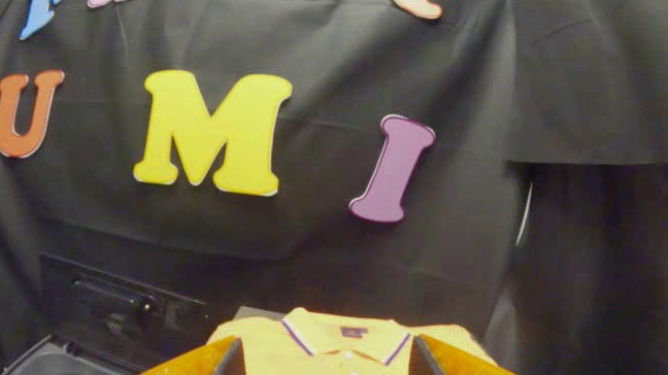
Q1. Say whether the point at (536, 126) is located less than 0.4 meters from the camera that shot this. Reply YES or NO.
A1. NO

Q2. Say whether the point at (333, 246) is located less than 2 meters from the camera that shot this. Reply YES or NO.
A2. YES

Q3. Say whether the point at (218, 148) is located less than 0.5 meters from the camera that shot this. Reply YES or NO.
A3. NO

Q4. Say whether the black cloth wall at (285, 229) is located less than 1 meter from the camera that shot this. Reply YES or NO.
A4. YES

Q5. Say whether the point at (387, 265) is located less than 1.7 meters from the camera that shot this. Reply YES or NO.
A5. YES

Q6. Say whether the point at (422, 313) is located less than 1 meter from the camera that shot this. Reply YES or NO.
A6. YES

